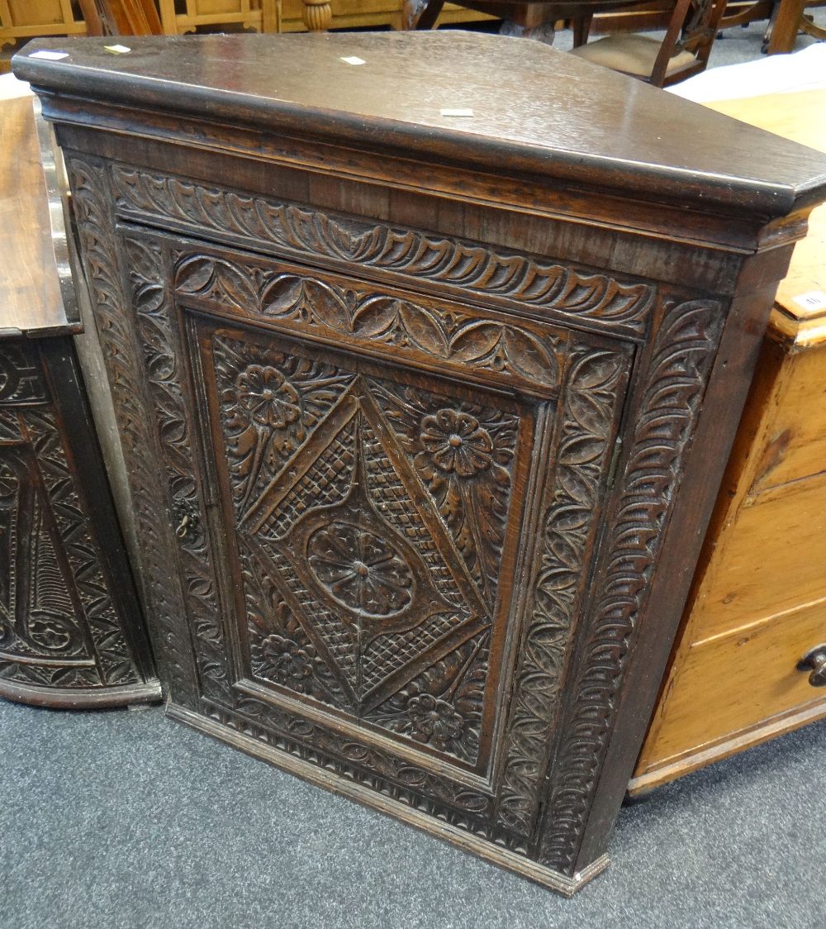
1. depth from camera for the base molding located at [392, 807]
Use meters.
2.030 meters.
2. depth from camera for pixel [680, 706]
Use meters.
1.903 meters.
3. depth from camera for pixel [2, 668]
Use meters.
2.165 meters.
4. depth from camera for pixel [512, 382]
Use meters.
1.537 meters.
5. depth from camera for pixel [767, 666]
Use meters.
1.959 meters.
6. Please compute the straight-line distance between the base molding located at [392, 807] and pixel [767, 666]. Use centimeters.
61.5 centimeters.
